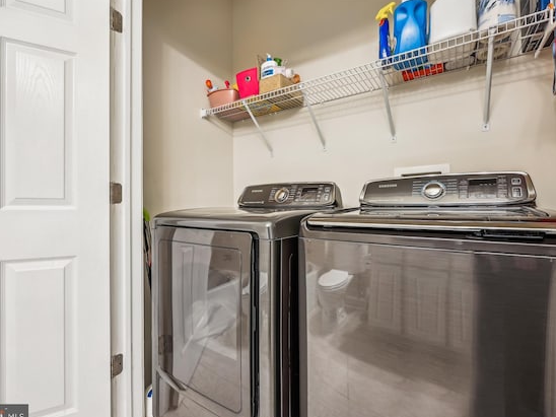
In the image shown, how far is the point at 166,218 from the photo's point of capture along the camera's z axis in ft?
4.40

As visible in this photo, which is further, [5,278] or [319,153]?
[319,153]

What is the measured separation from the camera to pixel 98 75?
53.3 inches

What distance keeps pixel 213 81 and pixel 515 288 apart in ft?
6.74

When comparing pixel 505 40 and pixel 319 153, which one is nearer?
pixel 505 40

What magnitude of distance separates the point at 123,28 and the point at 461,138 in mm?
1713

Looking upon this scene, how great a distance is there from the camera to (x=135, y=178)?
1.48m

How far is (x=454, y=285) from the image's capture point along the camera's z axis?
0.73 metres

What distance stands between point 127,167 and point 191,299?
0.72m

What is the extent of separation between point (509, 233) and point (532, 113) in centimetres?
87

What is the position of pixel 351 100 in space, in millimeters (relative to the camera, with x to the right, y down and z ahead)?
(421, -614, 1666)

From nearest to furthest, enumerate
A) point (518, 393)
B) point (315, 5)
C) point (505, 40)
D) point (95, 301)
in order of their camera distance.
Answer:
point (518, 393)
point (505, 40)
point (95, 301)
point (315, 5)

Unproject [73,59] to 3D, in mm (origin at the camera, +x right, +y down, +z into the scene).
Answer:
(-899, -656, 1307)

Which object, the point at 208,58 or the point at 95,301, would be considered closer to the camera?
the point at 95,301

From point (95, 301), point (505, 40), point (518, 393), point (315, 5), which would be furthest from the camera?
point (315, 5)

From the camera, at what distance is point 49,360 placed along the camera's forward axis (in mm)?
1244

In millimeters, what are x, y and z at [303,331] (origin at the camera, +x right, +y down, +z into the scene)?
(91, 427, 1011)

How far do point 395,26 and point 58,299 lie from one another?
1.87m

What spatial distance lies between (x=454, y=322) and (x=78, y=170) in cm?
151

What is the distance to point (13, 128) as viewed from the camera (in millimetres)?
1190

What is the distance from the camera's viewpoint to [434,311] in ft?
2.48

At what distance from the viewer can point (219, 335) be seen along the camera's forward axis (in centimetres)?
114

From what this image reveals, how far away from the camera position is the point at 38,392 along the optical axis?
1222 mm
